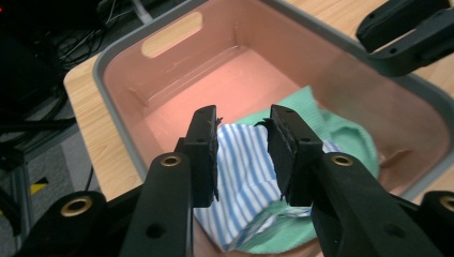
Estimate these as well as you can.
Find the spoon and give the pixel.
not in view
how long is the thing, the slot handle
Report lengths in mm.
86
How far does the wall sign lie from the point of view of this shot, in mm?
wall sign not found
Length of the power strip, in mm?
can't see any power strip
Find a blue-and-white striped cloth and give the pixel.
x=243, y=177
